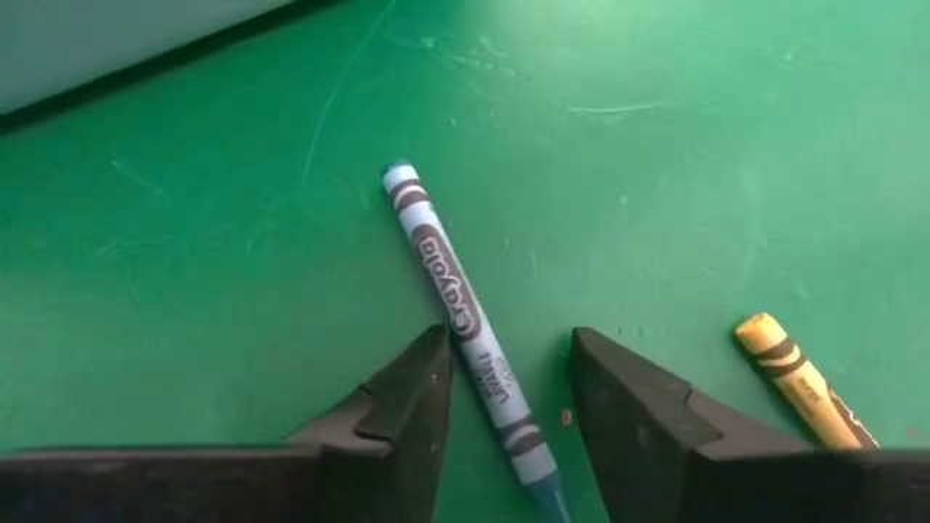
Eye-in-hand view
How far should you strafe to line up with the blue crayon at (458, 297)? Answer in cm.
left by 1.2 cm
Gripper needs to go left or right to reach the yellow crayon at (799, 385)?
right
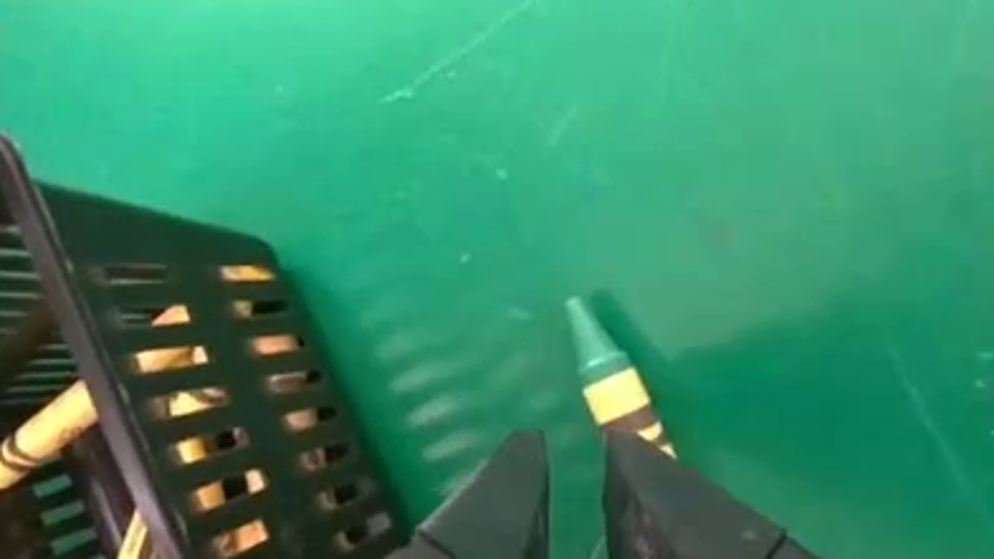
How far should you strafe to line up with the yellow crayon at (610, 388)? Answer in cm.
right by 0.5 cm
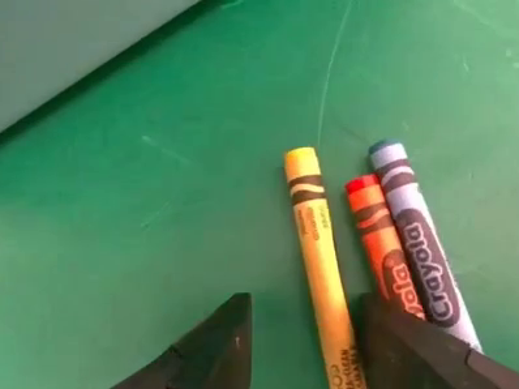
How far should you strafe to line up with the blue-grey crayon at (420, 255)? Answer in cm.
right by 2.4 cm
